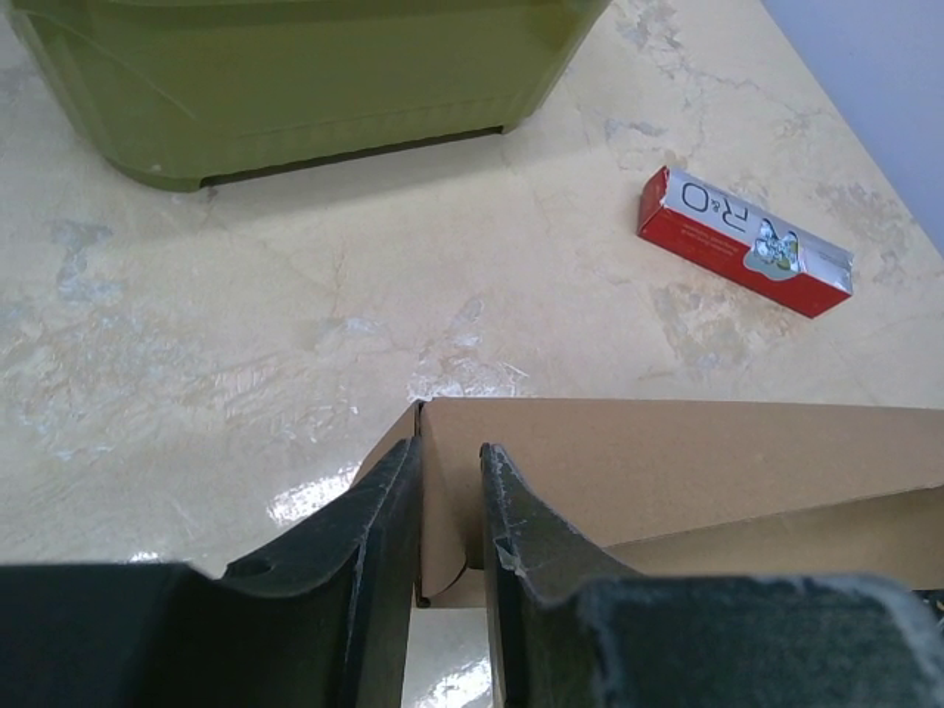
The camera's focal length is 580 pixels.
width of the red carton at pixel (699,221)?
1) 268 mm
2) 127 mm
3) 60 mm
3
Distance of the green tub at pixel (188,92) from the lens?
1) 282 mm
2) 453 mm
1
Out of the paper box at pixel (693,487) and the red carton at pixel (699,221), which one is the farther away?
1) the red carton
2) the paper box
1
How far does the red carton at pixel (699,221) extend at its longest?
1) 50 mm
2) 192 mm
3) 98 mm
2
